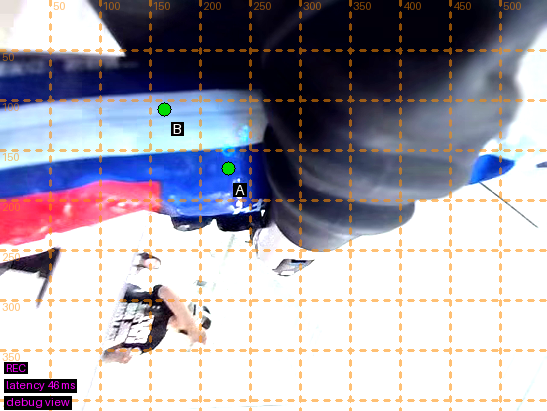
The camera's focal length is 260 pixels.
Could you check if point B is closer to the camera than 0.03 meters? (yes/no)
no
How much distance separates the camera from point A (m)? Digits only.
0.080
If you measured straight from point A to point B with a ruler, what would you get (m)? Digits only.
0.024
